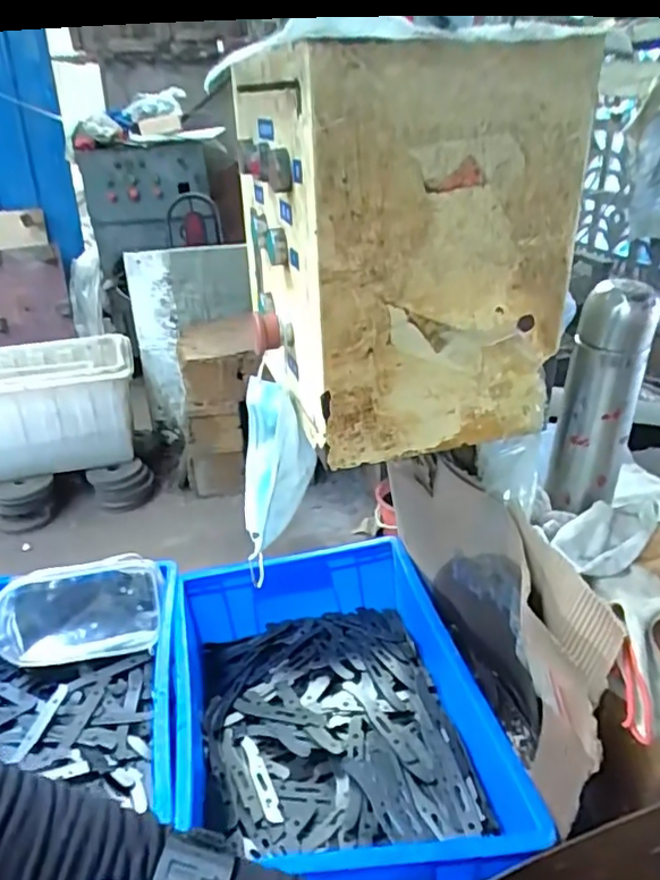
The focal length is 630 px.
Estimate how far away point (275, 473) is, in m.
0.577
